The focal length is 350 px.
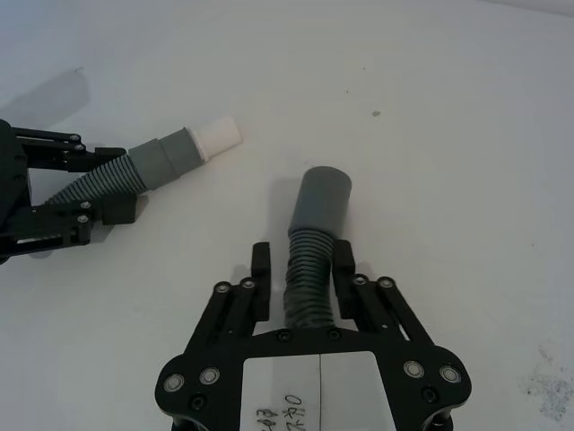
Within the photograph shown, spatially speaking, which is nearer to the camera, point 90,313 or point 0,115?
point 90,313

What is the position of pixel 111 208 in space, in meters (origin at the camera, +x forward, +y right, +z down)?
(0.178, -0.090, -0.003)

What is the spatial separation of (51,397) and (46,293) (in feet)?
0.167

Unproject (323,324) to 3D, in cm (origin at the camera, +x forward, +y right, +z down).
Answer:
(14.7, 1.4, 4.6)

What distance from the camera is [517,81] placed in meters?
0.207

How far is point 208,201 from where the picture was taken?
19.2cm

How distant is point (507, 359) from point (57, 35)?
14.57 inches

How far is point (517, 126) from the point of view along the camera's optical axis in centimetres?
19.3

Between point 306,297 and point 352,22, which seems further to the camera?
point 352,22

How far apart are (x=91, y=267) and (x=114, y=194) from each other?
0.040 m

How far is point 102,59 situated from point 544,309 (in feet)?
1.031

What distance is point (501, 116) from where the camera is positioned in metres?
0.197

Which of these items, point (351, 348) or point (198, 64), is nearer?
point (351, 348)

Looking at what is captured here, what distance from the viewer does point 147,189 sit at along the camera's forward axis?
192 millimetres

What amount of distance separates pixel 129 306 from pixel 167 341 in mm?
27

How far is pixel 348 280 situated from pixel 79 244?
0.119 meters

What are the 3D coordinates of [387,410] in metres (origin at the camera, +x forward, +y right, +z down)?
(0.093, 0.026, 0.052)

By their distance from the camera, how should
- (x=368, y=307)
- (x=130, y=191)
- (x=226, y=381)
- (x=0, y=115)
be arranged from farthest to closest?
1. (x=0, y=115)
2. (x=130, y=191)
3. (x=368, y=307)
4. (x=226, y=381)

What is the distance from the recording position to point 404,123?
0.662 feet

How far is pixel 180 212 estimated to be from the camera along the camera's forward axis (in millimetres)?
191

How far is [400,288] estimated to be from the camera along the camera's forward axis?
16.0 centimetres

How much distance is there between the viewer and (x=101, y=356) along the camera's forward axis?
0.159 metres

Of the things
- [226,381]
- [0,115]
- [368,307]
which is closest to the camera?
[226,381]
